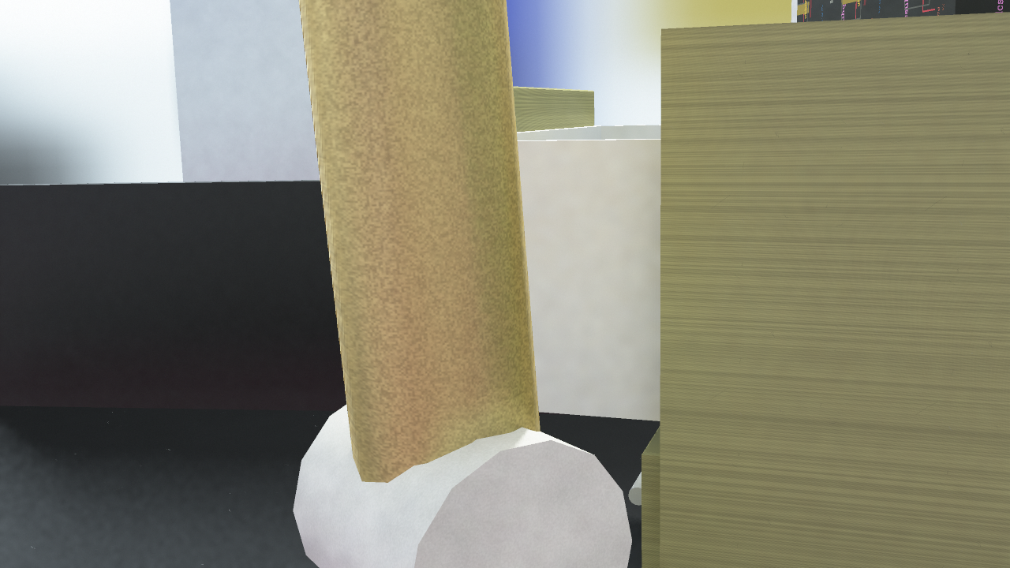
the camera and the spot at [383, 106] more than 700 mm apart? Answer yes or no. no
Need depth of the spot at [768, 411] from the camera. 410 mm
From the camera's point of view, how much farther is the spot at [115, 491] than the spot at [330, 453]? 508 mm
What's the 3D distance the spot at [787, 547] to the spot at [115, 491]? 640 mm
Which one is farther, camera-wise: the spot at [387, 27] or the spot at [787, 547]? the spot at [787, 547]
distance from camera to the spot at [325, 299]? 1232 mm
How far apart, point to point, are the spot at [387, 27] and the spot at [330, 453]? 153 mm
